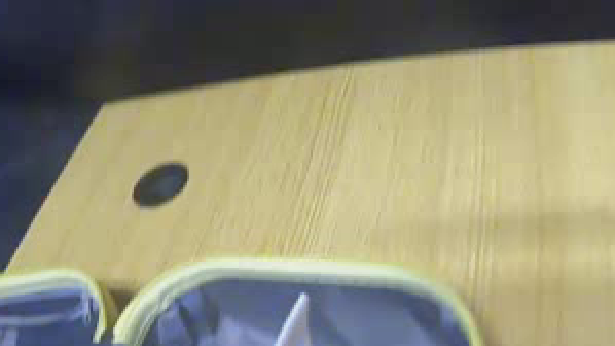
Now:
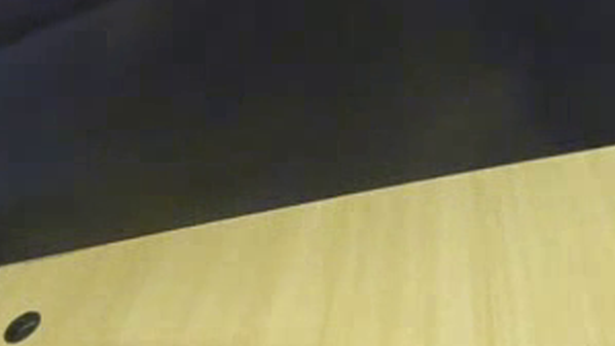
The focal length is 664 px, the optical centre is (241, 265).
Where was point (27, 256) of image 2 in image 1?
[158, 88]
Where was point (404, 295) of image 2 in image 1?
out of view
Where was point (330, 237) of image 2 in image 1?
[612, 95]
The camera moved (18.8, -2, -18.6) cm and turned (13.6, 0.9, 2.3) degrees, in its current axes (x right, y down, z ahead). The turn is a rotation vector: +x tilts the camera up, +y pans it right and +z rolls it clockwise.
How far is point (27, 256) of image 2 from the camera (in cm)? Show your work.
In image 1: (158, 88)
Lens distortion: too large to triangulate
Depth ≈ 82.9 cm
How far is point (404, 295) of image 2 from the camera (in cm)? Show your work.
In image 1: out of view, so can't triangulate
Depth ≈ 55.8 cm
